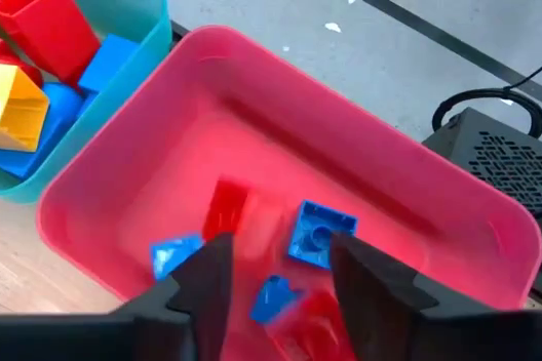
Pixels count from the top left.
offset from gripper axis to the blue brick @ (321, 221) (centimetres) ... right by 2.9 / down by 2.6
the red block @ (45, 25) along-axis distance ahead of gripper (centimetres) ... 8.6
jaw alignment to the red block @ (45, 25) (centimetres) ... left by 11.2 / up by 7.3
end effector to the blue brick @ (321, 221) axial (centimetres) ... 6.8
